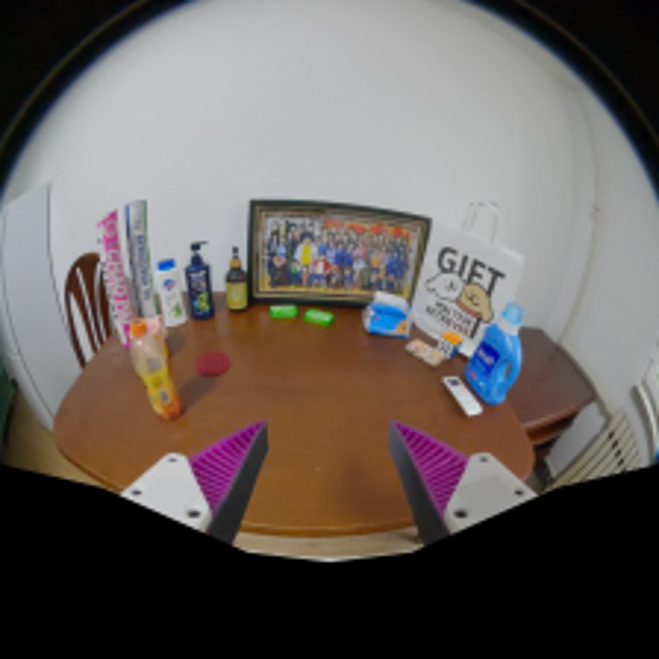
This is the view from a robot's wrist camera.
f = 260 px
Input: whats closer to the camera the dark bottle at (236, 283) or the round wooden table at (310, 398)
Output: The round wooden table is nearer.
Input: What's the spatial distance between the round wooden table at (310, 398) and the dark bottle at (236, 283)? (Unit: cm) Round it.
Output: Roughly 43 cm.
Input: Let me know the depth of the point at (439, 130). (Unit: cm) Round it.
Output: Looks like 65 cm.
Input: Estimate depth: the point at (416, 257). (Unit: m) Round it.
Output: It's about 0.86 m away.
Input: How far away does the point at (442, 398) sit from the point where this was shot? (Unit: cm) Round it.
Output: The camera is 55 cm from the point at (442, 398).
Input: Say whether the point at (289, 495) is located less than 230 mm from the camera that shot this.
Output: No
